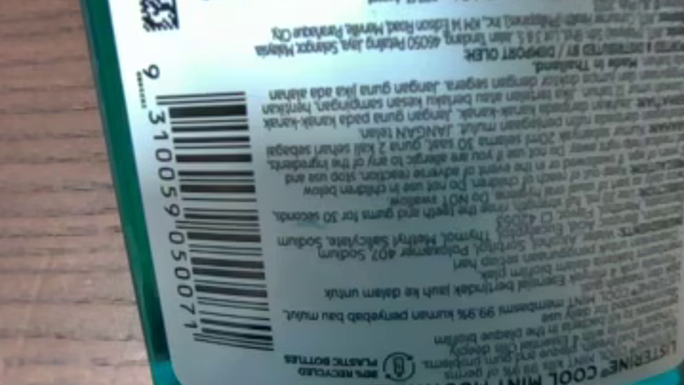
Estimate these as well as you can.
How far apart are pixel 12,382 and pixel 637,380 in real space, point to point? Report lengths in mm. 102mm
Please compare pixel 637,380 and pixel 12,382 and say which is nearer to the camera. pixel 637,380
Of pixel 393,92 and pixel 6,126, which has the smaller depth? pixel 393,92
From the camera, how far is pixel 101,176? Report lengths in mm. 101mm
